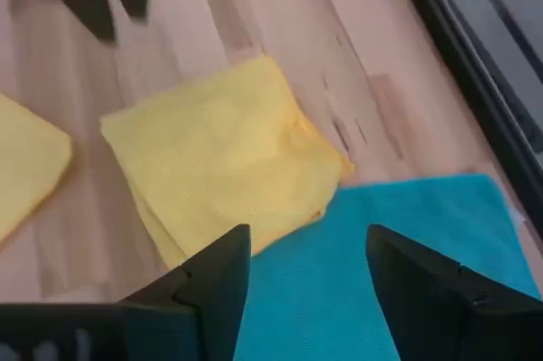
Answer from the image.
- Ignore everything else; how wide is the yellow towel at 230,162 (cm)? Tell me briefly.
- The yellow towel at 230,162 measures 16.1 cm across.
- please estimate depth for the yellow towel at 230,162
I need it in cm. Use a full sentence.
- From where the picture was taken, the yellow towel at 230,162 is about 27.7 cm away.
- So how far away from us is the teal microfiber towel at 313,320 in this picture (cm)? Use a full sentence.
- The teal microfiber towel at 313,320 is at a depth of 24.5 cm.
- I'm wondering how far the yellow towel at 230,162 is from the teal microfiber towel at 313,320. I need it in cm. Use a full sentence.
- The Euclidean distance from the teal microfiber towel at 313,320 to the yellow towel at 230,162 measures 14.0 cm.
